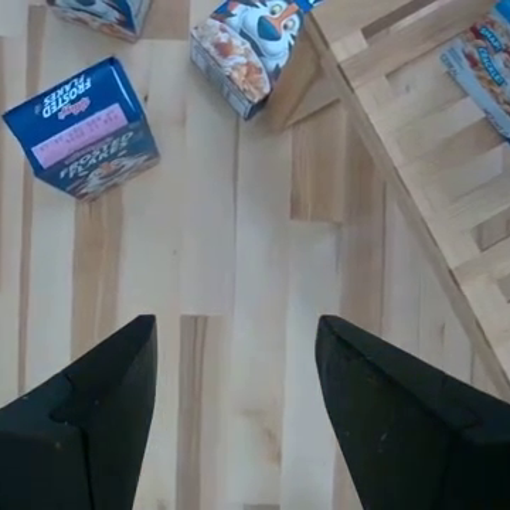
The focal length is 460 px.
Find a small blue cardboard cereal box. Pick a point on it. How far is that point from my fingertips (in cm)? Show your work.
Where the fingertips would meet: pixel (237, 335), depth ≈ 10.9 cm
Small blue cardboard cereal box: pixel (78, 126), depth ≈ 24.7 cm
Forward = object depth − fingertip depth = 24.7 − 10.9 = 13.8 cm
Right of the fingertips ≈ -7.2 cm
Down from the fingertips ≈ -8.9 cm
Distance = √(forward² + right² + down²) = √(13.8² + (-7.2)² + (-8.9)²) = 17.9 cm
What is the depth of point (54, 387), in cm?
6.8
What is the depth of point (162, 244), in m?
0.38
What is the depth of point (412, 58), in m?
0.20
